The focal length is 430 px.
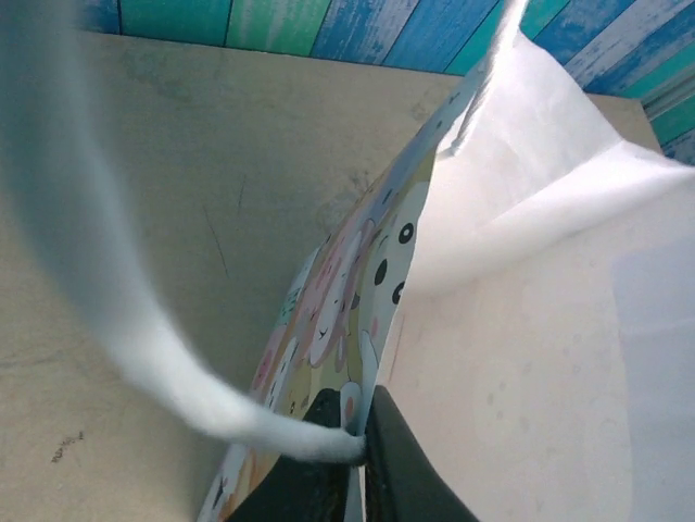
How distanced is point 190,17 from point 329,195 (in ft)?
0.70

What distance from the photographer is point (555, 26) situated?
0.53 m

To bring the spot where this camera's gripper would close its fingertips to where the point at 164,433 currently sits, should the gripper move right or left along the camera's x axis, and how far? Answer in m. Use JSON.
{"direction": "left", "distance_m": 0.130}

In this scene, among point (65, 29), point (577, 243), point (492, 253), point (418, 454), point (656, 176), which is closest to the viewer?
point (418, 454)

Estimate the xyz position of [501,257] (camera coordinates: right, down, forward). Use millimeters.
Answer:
(88, -2, 245)

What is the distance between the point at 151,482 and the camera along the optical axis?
0.929 feet

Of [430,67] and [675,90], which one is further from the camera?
[675,90]

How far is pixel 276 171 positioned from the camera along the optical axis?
0.40 m

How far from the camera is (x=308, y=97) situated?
44.0cm

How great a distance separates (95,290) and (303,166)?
208mm

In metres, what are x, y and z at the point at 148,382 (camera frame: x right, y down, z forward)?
(-0.145, 0.087, 0.303)

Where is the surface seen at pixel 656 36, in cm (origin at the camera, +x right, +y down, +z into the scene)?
(43.3, -31.7, 59.2)

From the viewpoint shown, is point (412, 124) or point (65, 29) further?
point (412, 124)

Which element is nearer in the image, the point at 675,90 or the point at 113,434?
the point at 113,434

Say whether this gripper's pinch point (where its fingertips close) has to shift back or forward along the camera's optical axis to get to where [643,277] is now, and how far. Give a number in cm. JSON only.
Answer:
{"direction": "forward", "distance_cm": 9.2}

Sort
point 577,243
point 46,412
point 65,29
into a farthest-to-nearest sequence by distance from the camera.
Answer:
1. point 65,29
2. point 46,412
3. point 577,243

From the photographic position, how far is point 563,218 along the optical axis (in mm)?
200

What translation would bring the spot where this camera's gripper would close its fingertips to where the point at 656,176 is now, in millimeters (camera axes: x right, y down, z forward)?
(122, -67, 72)

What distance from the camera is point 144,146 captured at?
0.35 metres

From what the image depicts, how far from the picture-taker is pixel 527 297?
0.24 m

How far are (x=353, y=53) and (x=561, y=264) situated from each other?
379 mm

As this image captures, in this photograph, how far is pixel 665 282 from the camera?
0.588 ft

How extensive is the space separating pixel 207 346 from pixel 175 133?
18.8 centimetres

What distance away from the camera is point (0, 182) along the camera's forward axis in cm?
30.2

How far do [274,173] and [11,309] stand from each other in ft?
0.74

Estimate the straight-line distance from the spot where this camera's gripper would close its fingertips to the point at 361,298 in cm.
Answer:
3.3

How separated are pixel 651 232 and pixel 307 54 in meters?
0.41
